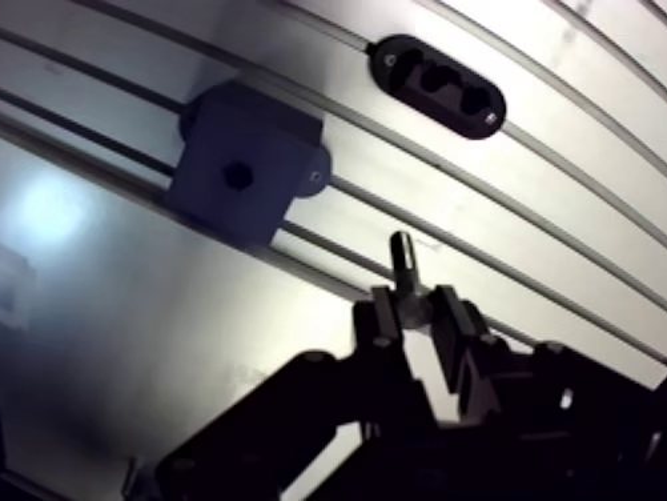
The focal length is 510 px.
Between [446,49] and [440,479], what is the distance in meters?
0.313

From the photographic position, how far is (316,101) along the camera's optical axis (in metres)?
0.358

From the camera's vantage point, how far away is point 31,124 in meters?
0.359

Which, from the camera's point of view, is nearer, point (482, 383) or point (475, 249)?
point (482, 383)

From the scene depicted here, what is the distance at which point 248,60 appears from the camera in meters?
0.338

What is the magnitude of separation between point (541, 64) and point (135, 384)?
1.505 ft

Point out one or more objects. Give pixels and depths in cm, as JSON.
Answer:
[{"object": "blue block", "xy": [248, 161], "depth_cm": 30.1}, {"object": "black oval holder", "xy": [440, 85], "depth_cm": 32.5}]

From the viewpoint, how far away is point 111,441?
0.513 meters

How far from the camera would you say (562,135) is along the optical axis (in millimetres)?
354

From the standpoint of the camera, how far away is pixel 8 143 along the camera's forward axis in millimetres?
352

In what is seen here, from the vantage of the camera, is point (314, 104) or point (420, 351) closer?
point (314, 104)

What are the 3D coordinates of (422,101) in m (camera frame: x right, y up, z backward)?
(0.061, 0.101, -0.336)

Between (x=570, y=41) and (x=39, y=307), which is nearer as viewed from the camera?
(x=570, y=41)

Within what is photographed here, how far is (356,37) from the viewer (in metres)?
0.336

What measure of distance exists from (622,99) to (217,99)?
29.7 centimetres

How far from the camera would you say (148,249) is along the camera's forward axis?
0.398 metres

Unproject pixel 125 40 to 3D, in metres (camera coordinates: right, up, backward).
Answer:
(-0.151, 0.154, -0.330)

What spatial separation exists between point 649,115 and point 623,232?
0.104 metres
